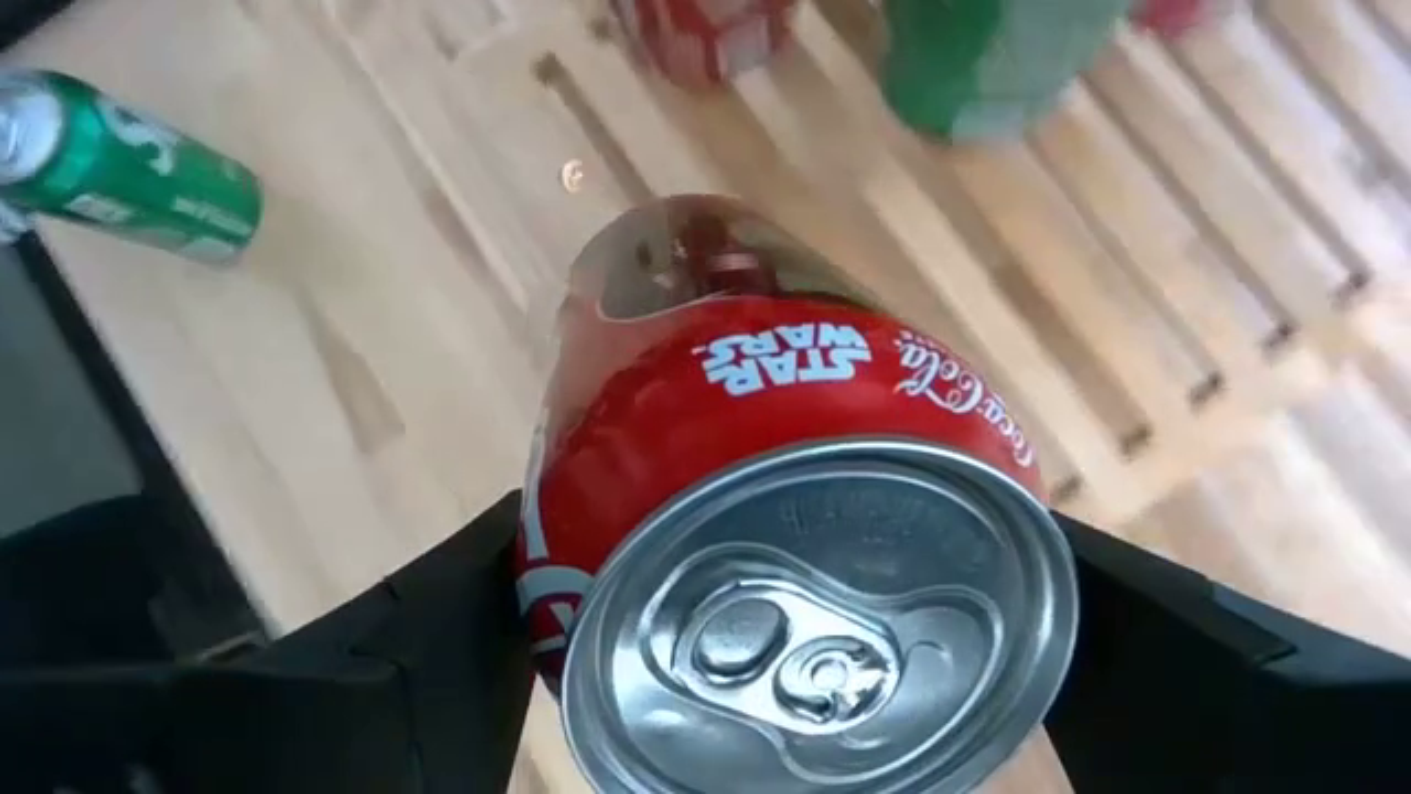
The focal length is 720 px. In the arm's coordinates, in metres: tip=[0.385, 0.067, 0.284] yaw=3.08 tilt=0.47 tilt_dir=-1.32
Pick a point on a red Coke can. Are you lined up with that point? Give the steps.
Red Coke can: at (801, 583)
Where the gripper would land: (788, 518)
Error right in the picture ≈ 0.003 m
Error up in the picture ≈ -0.004 m
Picture right, in the arm's axes = (cos(yaw), sin(yaw)) = (cos(3.08), sin(3.08)) = (-0.998, 0.062)
Picture up, in the arm's axes = (-sin(yaw), cos(yaw)) = (-0.062, -0.998)
Move = error right × picture right + error up × picture up = 0.003 × (-0.998, 0.062) + (-0.004) × (-0.062, -0.998) = (-0.003, 0.004) m
Goal = tip + move = (0.385, 0.067) + (-0.003, 0.004) = (0.382, 0.071) m
Distance to move = √((-0.003)² + 0.004²) = 0.005 m
Lined up (within 0.02 m)? 0.005 < 0.02, so yes
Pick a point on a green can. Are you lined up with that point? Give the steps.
Green can: at (104, 168)
Where the gripper would land: (788, 518)
Error right in the picture ≈ -0.329 m
Error up in the picture ≈ 0.143 m
Picture right, in the arm's axes = (cos(yaw), sin(yaw)) = (cos(3.08), sin(3.08)) = (-0.998, 0.062)
Picture up, in the arm's axes = (-sin(yaw), cos(yaw)) = (-0.062, -0.998)
Move = error right × picture right + error up × picture up = -0.329 × (-0.998, 0.062) + 0.143 × (-0.062, -0.998) = (0.319, -0.163) m
Goal = tip + move = (0.385, 0.067) + (0.319, -0.163) = (0.704, -0.096) m
Distance to move = √(0.319² + (-0.163)²) = 0.358 m
Lined up (within 0.02 m)? 0.358 ≥ 0.02, so no
